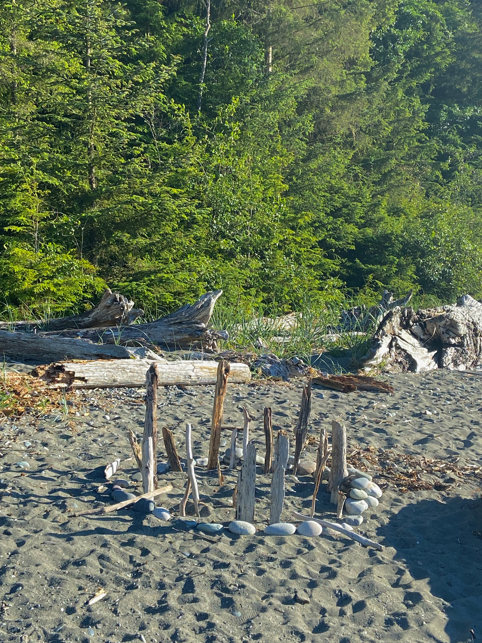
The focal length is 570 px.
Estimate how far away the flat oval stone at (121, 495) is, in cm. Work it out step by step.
Edge pixels: (114, 502), (135, 495)
Real span ≈ 13.2 cm
Apparent span = √((135 - 114)² + (502 - 495)²) = 22 px
Depth = focal length × real span / apparent span = 570 × 13.2 / 22 = 342.0 cm
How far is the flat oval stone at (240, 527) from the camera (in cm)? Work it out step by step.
Edge pixels: (228, 526), (255, 530)
Real span ≈ 15.4 cm
Apparent span = √((255 - 228)² + (530 - 526)²) = 27 px
Depth = focal length × real span / apparent span = 570 × 15.4 / 27 = 325.1 cm
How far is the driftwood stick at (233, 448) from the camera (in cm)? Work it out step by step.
Edge pixels: (234, 428), (233, 469)
Real span ≈ 28.3 cm
Apparent span = √((234 - 233)² + (469 - 428)²) = 41 px
Depth = focal length × real span / apparent span = 570 × 28.3 / 41 = 393.4 cm
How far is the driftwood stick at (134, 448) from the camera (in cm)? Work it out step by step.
Edge pixels: (128, 430), (141, 470)
Real span ≈ 27.3 cm
Apparent span = √((141 - 128)² + (470 - 430)²) = 42 px
Depth = focal length × real span / apparent span = 570 × 27.3 / 42 = 370.5 cm
